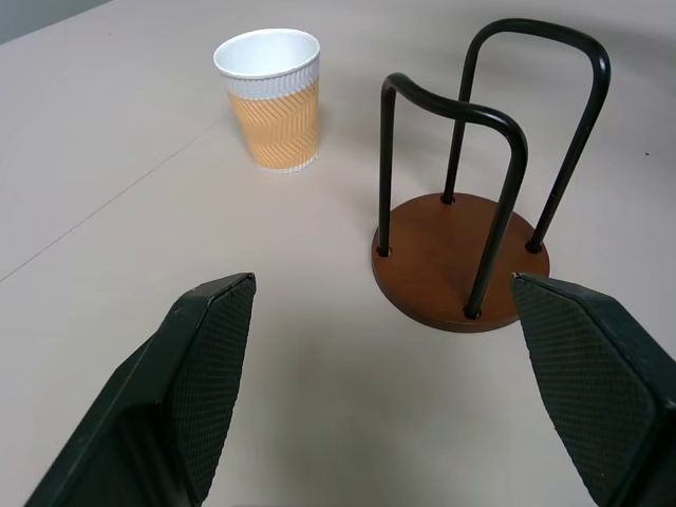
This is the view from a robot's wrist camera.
Q: I'm about to grab the paper cup at column 276, row 108. How wide is it?
A: Approximately 6.0 cm.
Q: how long the paper cup at column 276, row 108 in real life
A: I make the paper cup at column 276, row 108 about 10.2 cm.
Q: I want to know how far the paper cup at column 276, row 108 is from the camera.
A: The paper cup at column 276, row 108 sits about 27.9 cm away.
